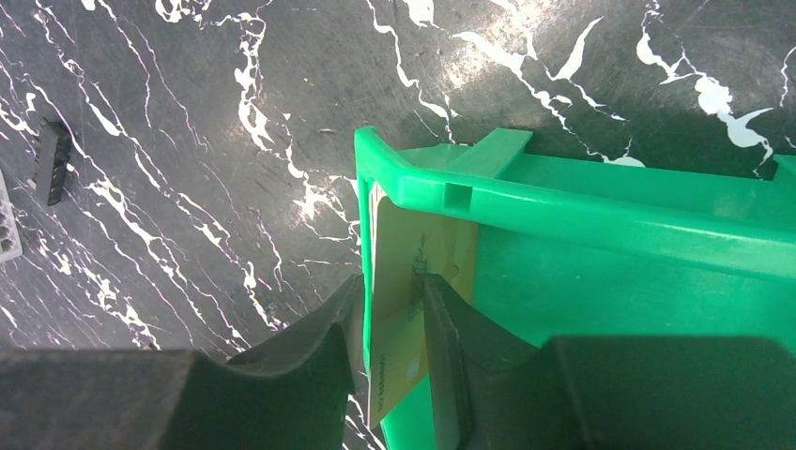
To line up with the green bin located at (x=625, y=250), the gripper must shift right.
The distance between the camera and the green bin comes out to 0.085 m.
